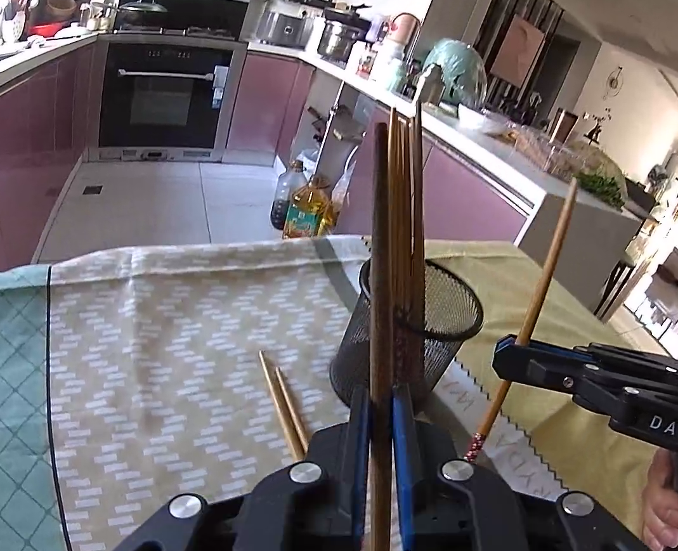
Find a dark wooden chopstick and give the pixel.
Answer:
(378,279)

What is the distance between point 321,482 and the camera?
0.075 meters

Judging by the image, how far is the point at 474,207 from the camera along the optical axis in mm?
925

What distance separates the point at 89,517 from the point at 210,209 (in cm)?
184.5

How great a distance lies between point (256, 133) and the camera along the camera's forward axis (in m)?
2.313

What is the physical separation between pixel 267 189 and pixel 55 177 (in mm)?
1200

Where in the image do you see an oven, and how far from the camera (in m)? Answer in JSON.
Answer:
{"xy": [167, 94], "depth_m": 1.927}

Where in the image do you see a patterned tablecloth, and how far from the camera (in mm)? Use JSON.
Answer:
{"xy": [135, 365], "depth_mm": 247}

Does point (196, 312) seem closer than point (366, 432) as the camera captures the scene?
No

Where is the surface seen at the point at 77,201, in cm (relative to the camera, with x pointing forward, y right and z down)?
(160.9, -131.6, -37.9)

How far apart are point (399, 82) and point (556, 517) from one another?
5.123 feet

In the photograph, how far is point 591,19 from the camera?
9.512 feet

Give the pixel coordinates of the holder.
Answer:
(432, 325)

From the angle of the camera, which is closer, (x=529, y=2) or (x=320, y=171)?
(x=320, y=171)

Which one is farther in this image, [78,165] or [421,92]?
[78,165]

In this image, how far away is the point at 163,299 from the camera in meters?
0.302

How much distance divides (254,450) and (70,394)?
13.5 cm

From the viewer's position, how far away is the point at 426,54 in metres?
1.649

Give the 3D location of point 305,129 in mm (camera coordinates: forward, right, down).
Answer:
(2050, -196, -807)

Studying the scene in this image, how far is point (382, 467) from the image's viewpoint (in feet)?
0.361

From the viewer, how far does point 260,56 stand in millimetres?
1987
